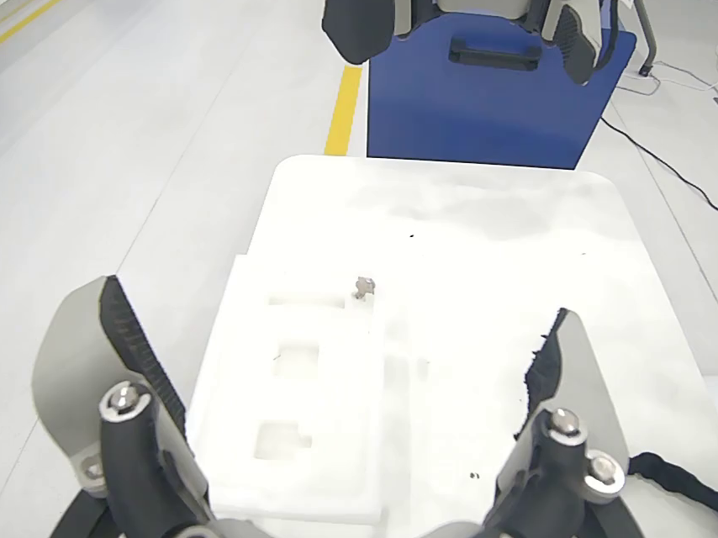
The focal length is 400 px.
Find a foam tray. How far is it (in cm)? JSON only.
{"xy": [303, 429], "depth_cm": 41.0}
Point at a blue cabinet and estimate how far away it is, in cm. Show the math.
Location: (489, 100)
Opposite edges: (368, 82), (609, 97)
Span in pixels = √((609 − 368)² + (97 − 82)²) = 241 px
True span ≈ 40.2 cm
Distance = focal length × true span ÷ span in pixels = 400 × 40.2 ÷ 241 = 66.7 cm
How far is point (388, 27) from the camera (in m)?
0.230
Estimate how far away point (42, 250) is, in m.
1.424
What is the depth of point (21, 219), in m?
1.521
